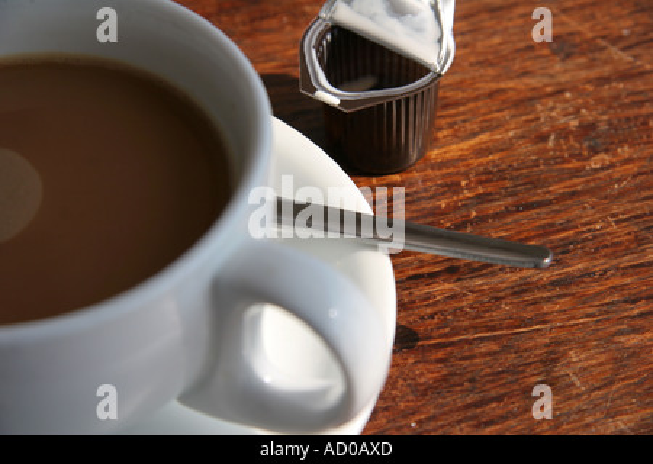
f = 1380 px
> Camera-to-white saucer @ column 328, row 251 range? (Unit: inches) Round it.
around 14 in
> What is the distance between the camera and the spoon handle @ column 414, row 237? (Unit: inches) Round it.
around 15 in
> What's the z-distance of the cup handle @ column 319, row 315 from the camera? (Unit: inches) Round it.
around 12 in
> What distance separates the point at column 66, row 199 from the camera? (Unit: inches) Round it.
around 13 in
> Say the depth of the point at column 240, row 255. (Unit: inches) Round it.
around 12 in
